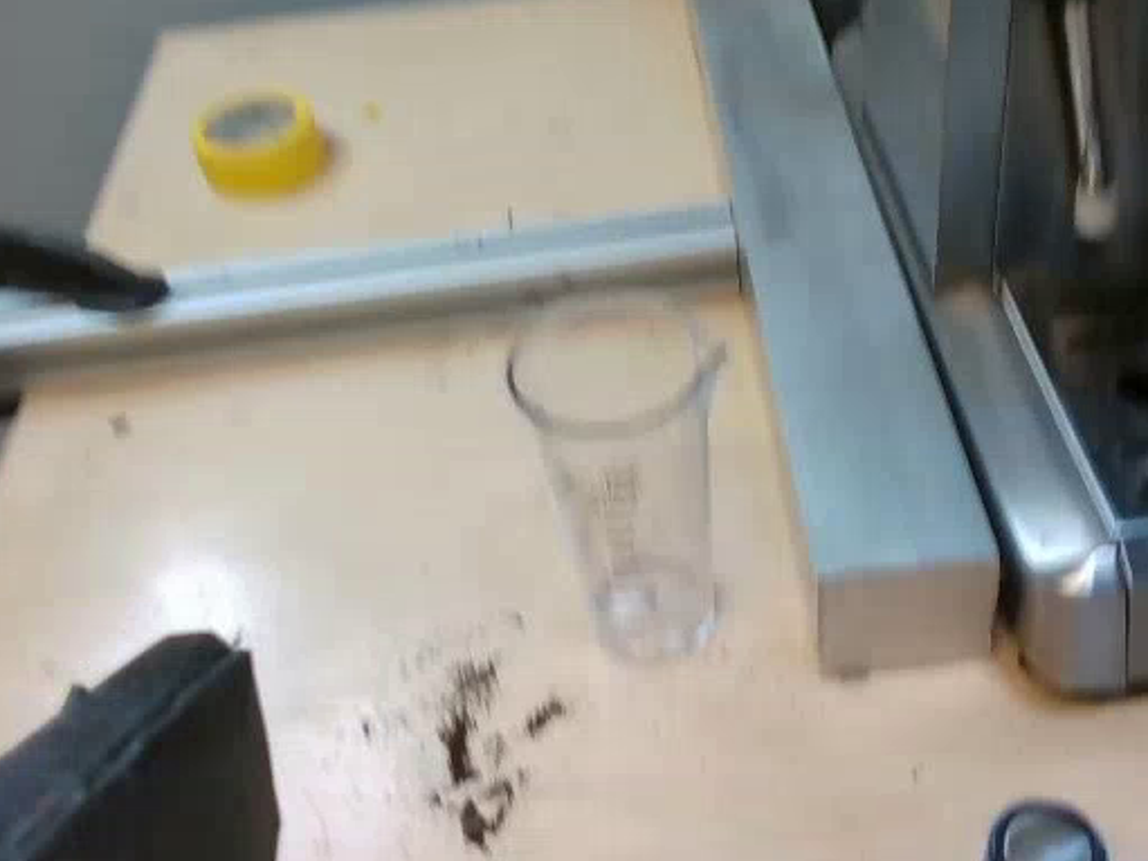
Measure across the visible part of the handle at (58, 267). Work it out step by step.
Actual size ≈ 2.2 cm
Endpoints: (55, 295), (62, 239)
Size in the image = √((62 - 55)² + (295 - 239)²) = 56 px
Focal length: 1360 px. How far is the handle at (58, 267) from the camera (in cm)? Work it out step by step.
Depth = focal length · actual size / size in the image = 1360 · 2.2 / 56 = 53.4 cm
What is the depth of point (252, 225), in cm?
59.9
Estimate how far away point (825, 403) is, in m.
0.424
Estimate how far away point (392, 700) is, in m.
0.415
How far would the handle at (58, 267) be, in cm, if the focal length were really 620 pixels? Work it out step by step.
Depth = focal length · actual size / size in the image = 620 · 2.2 / 56 = 24.4 cm
